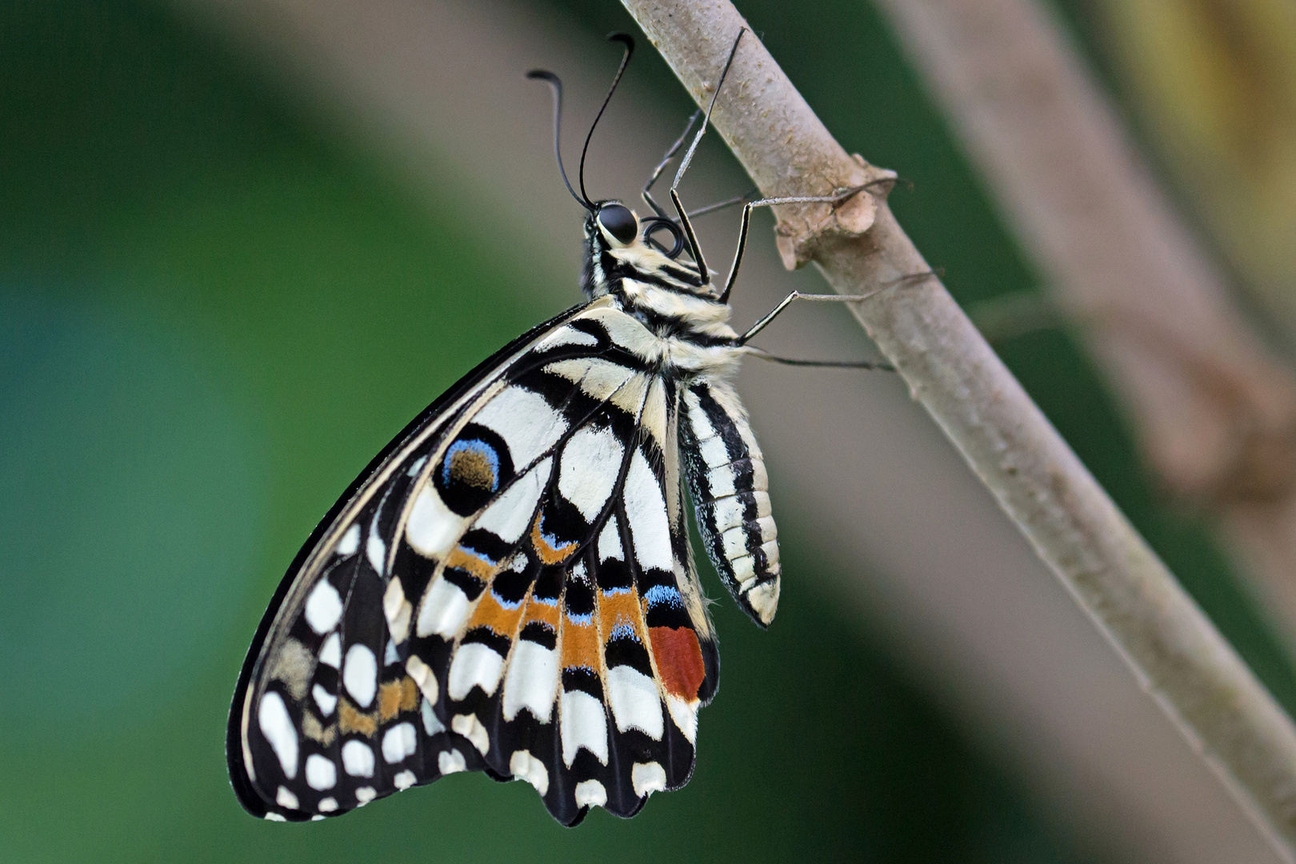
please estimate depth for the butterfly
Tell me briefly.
The depth of the butterfly is 4.1 inches.
